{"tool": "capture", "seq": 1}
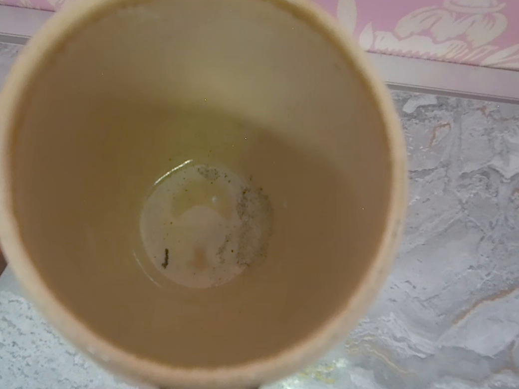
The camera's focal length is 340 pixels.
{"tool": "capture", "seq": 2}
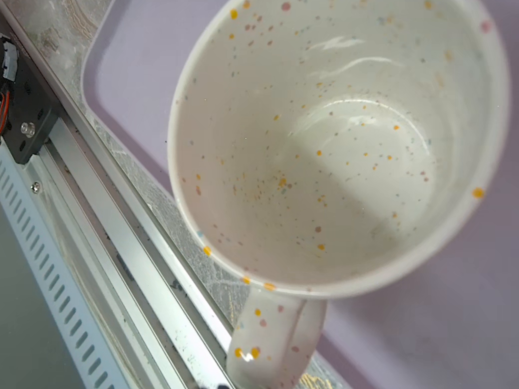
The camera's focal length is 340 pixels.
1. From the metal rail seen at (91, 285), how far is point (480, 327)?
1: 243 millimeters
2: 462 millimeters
1
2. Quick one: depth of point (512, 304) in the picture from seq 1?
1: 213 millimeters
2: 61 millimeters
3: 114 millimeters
1
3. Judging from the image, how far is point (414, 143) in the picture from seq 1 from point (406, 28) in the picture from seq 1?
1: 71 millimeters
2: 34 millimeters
1
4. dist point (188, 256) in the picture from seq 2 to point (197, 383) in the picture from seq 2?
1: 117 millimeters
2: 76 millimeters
2
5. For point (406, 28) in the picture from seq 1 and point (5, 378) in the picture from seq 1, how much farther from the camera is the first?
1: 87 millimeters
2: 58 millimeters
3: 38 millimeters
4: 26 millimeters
1
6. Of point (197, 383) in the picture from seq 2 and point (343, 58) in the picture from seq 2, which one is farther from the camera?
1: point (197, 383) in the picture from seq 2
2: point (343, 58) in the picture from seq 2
1
